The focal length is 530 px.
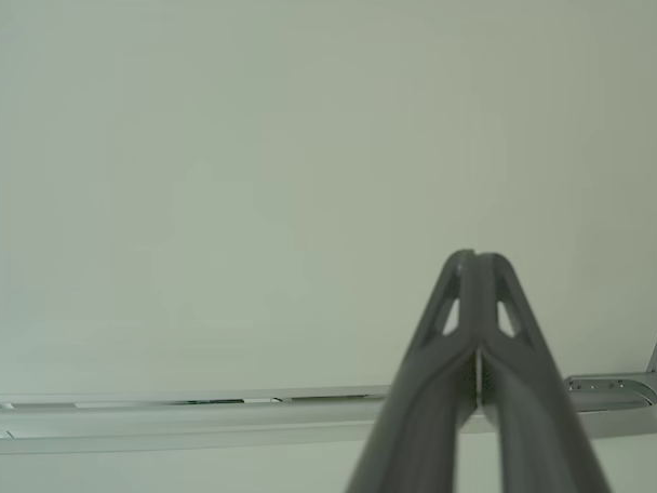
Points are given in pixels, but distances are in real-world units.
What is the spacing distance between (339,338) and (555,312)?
0.36 meters

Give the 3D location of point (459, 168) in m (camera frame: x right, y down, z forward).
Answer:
(0.177, -0.108, 0.696)

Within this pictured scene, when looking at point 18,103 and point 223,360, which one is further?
point 223,360

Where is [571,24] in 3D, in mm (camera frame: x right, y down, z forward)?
(285, -267, 569)

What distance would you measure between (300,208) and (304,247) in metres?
0.06

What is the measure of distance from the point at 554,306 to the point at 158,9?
69.0 cm

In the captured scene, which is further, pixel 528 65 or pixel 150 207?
pixel 150 207

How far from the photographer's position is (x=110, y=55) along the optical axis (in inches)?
25.00

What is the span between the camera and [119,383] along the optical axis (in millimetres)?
958

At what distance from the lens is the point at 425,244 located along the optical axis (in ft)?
2.52

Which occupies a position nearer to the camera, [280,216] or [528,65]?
[528,65]

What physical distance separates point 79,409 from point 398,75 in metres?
0.76

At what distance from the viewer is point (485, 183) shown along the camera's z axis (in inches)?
27.71

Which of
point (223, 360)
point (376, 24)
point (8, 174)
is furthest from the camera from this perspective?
point (223, 360)

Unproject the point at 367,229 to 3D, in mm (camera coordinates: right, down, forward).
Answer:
(58, -25, 758)

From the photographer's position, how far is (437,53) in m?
0.61

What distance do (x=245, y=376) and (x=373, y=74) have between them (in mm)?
548

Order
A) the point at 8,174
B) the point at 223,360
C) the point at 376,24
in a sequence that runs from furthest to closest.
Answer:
the point at 223,360
the point at 8,174
the point at 376,24

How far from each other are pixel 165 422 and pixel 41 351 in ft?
0.69

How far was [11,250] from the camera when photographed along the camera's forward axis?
31.71 inches

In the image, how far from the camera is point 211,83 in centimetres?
64.5

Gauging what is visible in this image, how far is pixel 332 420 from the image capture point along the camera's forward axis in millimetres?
905

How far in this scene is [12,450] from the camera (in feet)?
3.06
